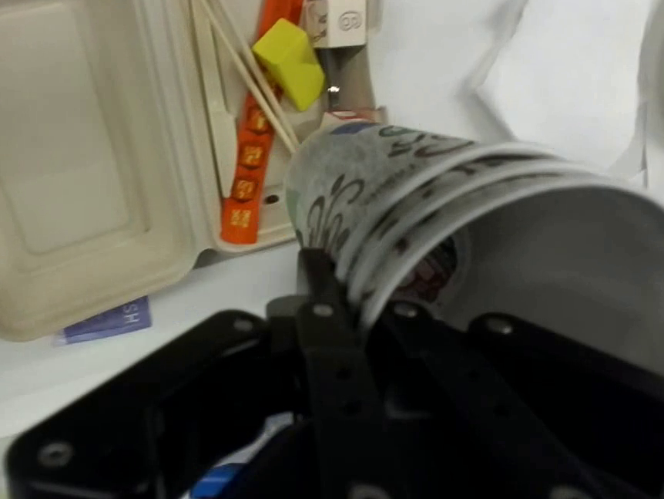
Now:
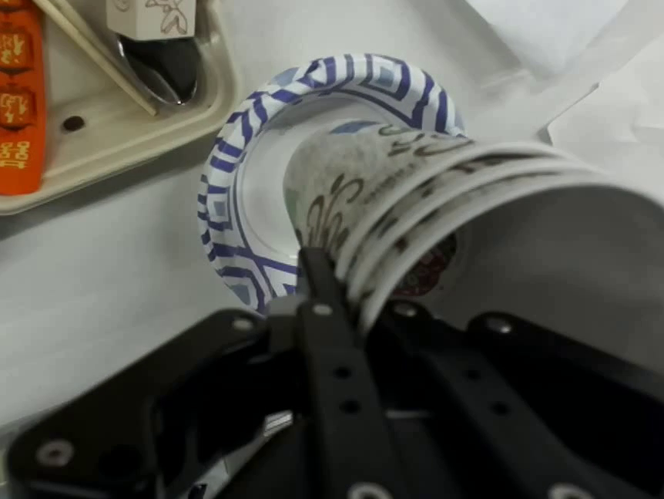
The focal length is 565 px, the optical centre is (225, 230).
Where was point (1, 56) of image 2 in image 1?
[247, 158]
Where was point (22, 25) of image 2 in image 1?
[263, 141]
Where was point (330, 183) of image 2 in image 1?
moved
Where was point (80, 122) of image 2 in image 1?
[276, 198]
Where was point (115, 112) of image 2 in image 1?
hidden
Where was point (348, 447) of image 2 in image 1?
on the gripper
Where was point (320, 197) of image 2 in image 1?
moved
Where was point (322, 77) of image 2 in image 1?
hidden
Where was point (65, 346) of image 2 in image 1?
hidden
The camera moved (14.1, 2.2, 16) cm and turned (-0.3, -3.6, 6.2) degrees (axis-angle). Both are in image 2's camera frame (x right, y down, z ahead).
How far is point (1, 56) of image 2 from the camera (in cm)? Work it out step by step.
Match in image 1: (247, 158)
Lens distortion: small
Corrected for the turn = (247, 158) rotated by (0.3, 3.6, -6.2) degrees = (275, 151)
Disparity in x = 275 - 1 = 274 px
Pixels from centre = 275 - 225 = 50 px
Depth = (focal length * move right - pixels from centre * move ahead) / disparity = (565 * 14.1 - 50 * 16) / 274 = (7966.5 - 800) / 274 = 7166.5 / 274 = 26.2 cm
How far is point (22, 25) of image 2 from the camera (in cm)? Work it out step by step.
Match in image 1: (263, 141)
Lens distortion: small
Corrected for the turn = (263, 141) rotated by (0.3, 3.6, -6.2) degrees = (289, 132)
Disparity in x = 289 - 22 = 267 px
Pixels from centre = 289 - 225 = 64 px
Depth = (focal length * move right - pixels from centre * move ahead) / disparity = (565 * 14.1 - 64 * 16) / 267 = (7966.5 - 1024) / 267 = 6942.5 / 267 = 26.0 cm
